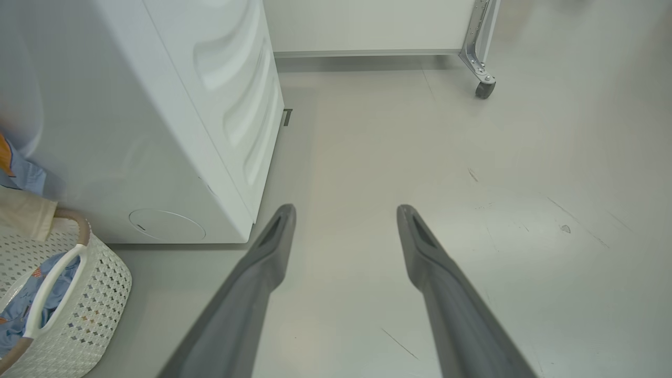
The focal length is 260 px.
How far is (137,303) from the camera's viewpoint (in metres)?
0.405

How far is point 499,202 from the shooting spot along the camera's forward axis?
0.525 m

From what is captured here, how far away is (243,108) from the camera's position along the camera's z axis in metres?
0.429

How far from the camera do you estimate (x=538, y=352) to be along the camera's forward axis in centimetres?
34.9

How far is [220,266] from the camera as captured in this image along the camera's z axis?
1.459 ft

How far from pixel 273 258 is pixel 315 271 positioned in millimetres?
381

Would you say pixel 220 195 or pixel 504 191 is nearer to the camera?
pixel 220 195

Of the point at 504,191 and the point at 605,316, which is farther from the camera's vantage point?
the point at 504,191

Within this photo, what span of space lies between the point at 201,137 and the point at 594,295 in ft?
2.109

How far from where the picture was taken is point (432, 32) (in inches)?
30.93

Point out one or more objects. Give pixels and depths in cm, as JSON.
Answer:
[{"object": "machine", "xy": [157, 131], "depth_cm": 25.5}, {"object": "caster", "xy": [484, 86], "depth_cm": 74.1}, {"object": "basket", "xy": [100, 294], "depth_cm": 34.3}]

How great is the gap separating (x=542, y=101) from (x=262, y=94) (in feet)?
2.674

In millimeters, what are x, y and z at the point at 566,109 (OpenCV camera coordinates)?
(683, -220, 728)

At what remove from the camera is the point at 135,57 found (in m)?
0.207

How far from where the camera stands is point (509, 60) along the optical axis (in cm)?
92.6

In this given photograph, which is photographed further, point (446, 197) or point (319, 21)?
point (319, 21)

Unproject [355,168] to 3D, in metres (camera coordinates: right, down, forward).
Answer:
(0.050, -0.039, 0.593)

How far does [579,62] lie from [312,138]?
1071 millimetres
